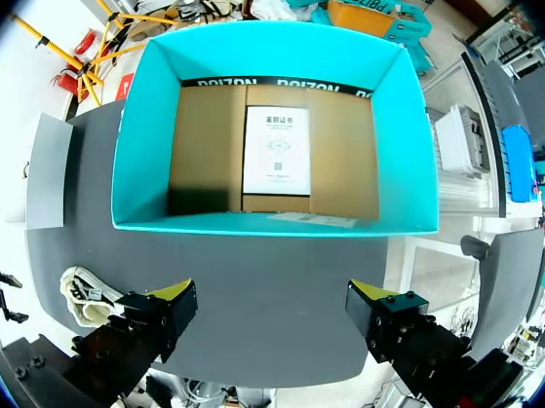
Query: how far is it the white card near 277,168 to the teal box near 175,61
Report lengths in mm.
Result: about 273 millimetres
Query: How far is the white card near 277,168 from me, looking through this camera? Report lengths in mm.
Result: about 348 millimetres
Query: Looking at the picture, what's the actual width of the white card near 277,168? Report lengths in mm.
Result: about 113 millimetres
